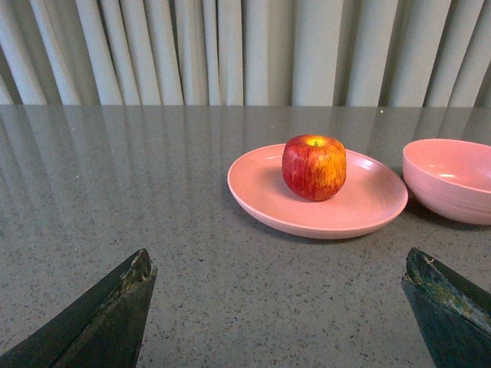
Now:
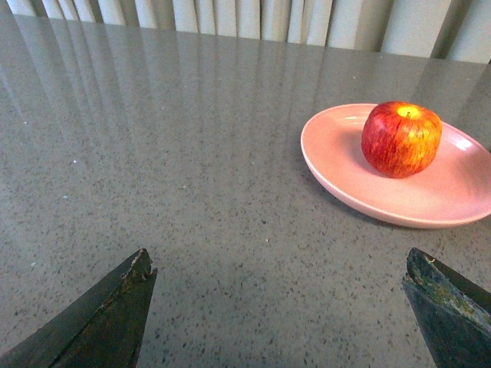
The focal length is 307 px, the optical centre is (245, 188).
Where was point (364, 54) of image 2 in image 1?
[278, 108]
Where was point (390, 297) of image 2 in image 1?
[331, 305]
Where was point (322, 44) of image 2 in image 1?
[241, 104]
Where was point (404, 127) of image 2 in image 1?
[314, 153]
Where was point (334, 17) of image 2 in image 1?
[246, 81]
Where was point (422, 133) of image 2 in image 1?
[329, 156]
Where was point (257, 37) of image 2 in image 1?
[181, 104]
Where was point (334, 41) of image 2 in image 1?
[251, 100]
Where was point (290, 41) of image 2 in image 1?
[212, 104]
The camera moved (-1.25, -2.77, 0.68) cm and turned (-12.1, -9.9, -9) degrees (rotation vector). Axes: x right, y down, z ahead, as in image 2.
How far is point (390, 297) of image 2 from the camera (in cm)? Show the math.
In image 1: (331, 305)
Lens distortion: small
Without the rotation = (331, 305) rotated by (12.1, 9.9, 9) degrees = (369, 256)
Disparity in y = 256 − 297 = -41 px
Pixels from centre = 256 − 188 = 68 px
Depth = (focal length × move down − pixels from centre × move ahead) / disparity = (307 × (-2.77) − 68 × 0.68) / (-41) = (-850.39 − 46.24) / (-41) = -896.63 / (-41) = 21.9 cm
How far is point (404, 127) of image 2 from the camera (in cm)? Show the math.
In image 1: (314, 153)
Lens distortion: small
Without the rotation = (314, 153) rotated by (12.1, 9.9, 9) degrees = (388, 98)
Disparity in y = 98 − 127 = -29 px
Pixels from centre = 98 − 188 = -90 px
Depth = (focal length × move down − pixels from centre × move ahead) / disparity = (307 × (-2.77) − (-90) × 0.68) / (-29) = (-850.39 − (-61.2)) / (-29) = -789.19 / (-29) = 27.2 cm
